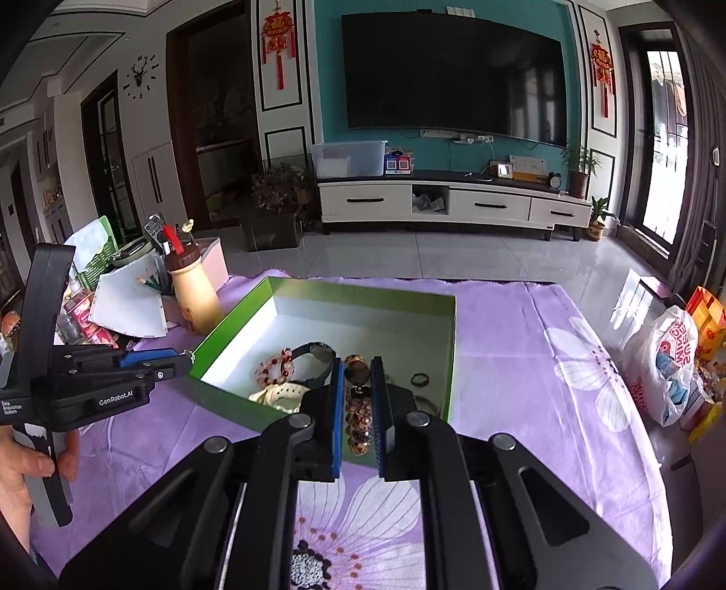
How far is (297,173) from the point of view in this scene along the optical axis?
5.916 ft

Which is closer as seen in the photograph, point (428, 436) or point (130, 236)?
point (428, 436)

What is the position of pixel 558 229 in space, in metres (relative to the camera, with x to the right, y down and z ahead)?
(1.582, -0.519, 1.765)

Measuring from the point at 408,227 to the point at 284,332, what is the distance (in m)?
1.612

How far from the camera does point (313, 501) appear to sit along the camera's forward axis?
0.203m

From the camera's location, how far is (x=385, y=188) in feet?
5.467

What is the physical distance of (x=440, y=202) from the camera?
1749mm

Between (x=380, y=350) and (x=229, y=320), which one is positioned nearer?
(x=229, y=320)

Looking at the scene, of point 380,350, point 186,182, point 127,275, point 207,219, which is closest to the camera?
point 380,350

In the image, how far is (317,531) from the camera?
17.7 cm

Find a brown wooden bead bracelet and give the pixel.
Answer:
(356, 413)

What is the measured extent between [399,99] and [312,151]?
716 millimetres

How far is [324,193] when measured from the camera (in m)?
1.720

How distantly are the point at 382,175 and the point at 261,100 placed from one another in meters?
1.126

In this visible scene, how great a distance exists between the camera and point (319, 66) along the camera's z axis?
4.902ft

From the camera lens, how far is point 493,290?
0.468 meters

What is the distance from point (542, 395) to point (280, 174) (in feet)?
6.347

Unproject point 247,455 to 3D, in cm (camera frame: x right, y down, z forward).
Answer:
(-3.1, 4.5, 6.4)
